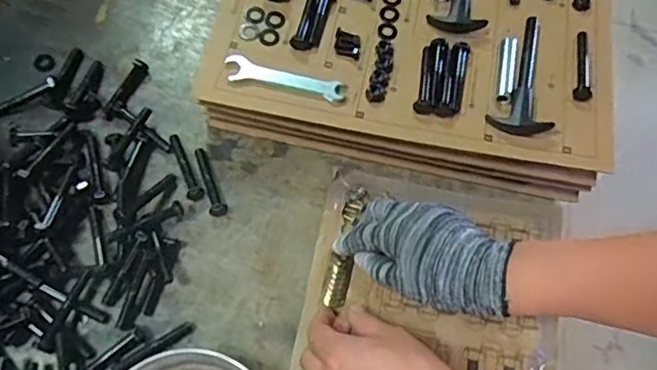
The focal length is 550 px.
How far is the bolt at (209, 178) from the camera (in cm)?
53.4
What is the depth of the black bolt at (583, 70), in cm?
51.6
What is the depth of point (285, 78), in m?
0.51
